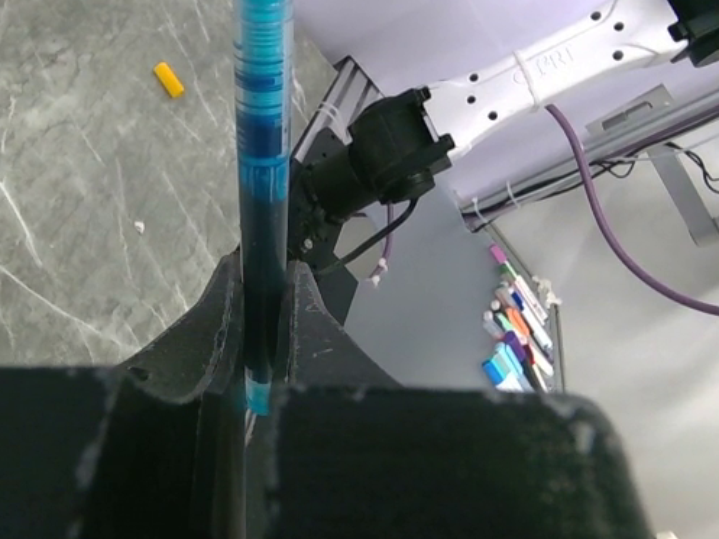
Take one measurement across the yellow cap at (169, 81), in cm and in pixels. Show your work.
True span ≈ 3.2 cm
Edge pixels: (158, 63), (179, 95)
Apparent span = sqrt((179 - 158)^2 + (95 - 63)^2) = 38 px
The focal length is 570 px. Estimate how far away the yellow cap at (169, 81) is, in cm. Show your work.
Distance = focal length * true span / apparent span = 570 * 3.2 / 38 = 48.0 cm
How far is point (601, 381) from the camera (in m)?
1.13
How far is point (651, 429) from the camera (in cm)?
116.8
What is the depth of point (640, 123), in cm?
72.4
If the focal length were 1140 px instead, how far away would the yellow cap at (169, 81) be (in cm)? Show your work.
Distance = focal length * true span / apparent span = 1140 * 3.2 / 38 = 96.0 cm
